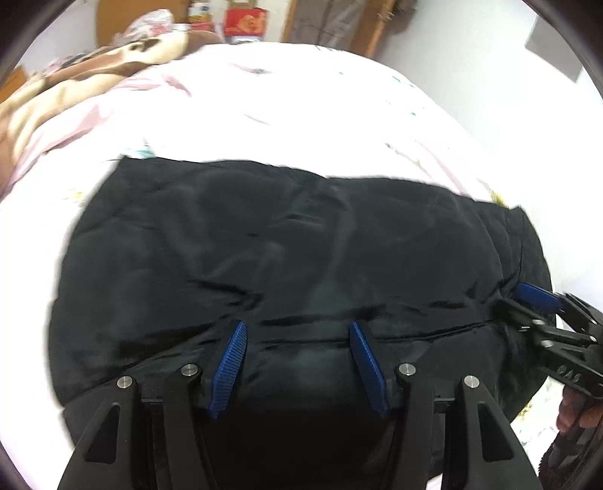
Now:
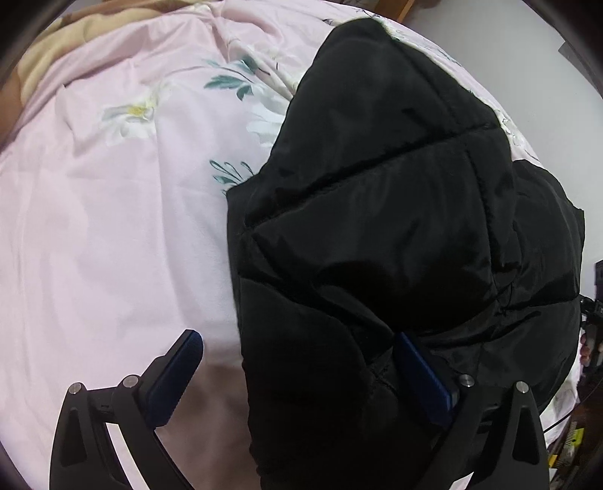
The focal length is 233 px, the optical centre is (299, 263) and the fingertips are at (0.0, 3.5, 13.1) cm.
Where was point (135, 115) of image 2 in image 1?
[77, 199]
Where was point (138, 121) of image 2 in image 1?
[78, 203]
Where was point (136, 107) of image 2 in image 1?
[78, 192]
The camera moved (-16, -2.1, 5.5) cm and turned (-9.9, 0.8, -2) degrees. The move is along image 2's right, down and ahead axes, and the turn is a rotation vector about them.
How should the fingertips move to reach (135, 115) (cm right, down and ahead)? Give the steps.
Same point in image 1: (77, 199)
Lens distortion: too large to triangulate
Depth ~ 13.9 cm
Right of the camera ~ -15.0 cm
Down from the camera ~ -13.6 cm
Offset = (right, down, depth) - fingertips = (-15.0, -13.6, 13.9) - (0.0, 3.5, 13.1) = (-15.0, -17.1, 0.8) cm
Between the fingers? no
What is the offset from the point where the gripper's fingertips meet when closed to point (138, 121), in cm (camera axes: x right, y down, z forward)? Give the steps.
Same point in image 1: (78, 203)
Lens distortion: too large to triangulate
Depth ~ 13.7 cm
Right of the camera ~ -14.0 cm
Down from the camera ~ -12.4 cm
Offset = (right, down, depth) - fingertips = (-14.0, -12.4, 13.7) - (0.0, 3.5, 13.1) = (-14.0, -15.9, 0.6) cm
Between the fingers? no
